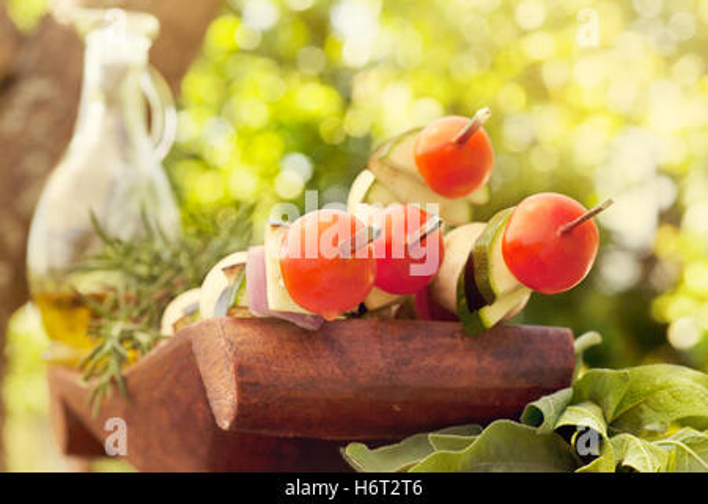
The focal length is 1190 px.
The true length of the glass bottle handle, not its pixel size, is 5.1 cm.
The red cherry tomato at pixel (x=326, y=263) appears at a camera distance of 33.2 cm.
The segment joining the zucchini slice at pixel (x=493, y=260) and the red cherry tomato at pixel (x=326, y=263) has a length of 5.5 cm.
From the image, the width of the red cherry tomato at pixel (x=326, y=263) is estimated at 2.9 cm.
